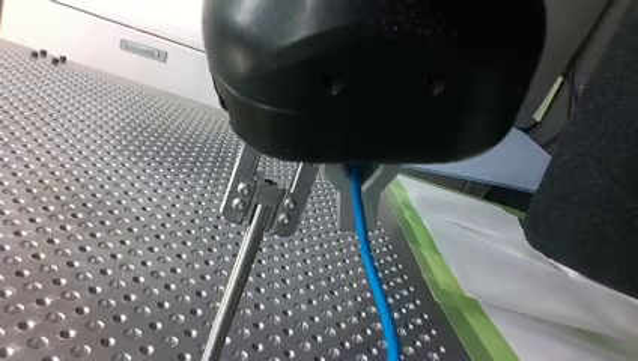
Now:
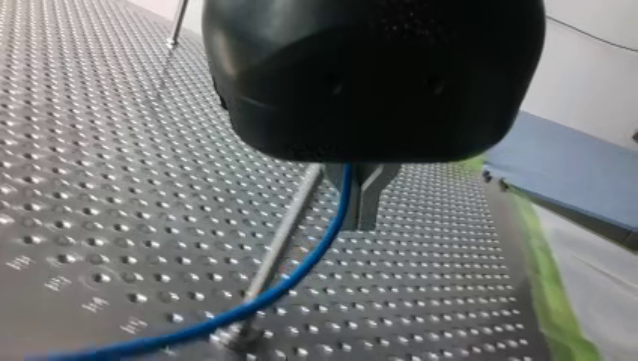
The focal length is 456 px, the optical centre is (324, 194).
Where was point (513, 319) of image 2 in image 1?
[412, 297]
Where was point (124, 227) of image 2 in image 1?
[25, 323]
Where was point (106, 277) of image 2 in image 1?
out of view
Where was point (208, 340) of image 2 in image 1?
out of view
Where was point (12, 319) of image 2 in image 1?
out of view
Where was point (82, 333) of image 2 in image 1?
out of view
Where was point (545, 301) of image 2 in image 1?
[430, 270]
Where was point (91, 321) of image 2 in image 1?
out of view
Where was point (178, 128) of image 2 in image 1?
[39, 177]
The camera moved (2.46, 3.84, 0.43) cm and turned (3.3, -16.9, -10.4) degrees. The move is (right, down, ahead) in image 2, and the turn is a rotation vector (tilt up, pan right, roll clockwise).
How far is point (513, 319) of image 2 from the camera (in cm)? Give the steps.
Match in image 1: (412, 297)
Lens distortion: small
Corrected for the turn = (412, 297) rotated by (-3.3, 16.9, 10.4) degrees = (540, 367)
Shift in y = 367 - 319 = 48 px
Pixels from centre = 367 - 194 = 173 px
Depth = (focal length * move down - pixels from centre * move ahead) / shift = (456 * 3.84 - 173 * 0.43) / 48 = (1751.04 - 74.39) / 48 = 1676.65 / 48 = 34.9 cm
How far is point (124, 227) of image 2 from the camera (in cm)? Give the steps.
Match in image 1: (25, 323)
Lens distortion: small
Corrected for the turn = (25, 323) rotated by (-3.3, 16.9, 10.4) degrees = (170, 294)
Shift in y = 294 - 227 = 67 px
Pixels from centre = 294 - 194 = 100 px
Depth = (focal length * move down - pixels from centre * move ahead) / shift = (456 * 3.84 - 100 * 0.43) / 67 = (1751.04 - 43) / 67 = 1708.04 / 67 = 25.5 cm
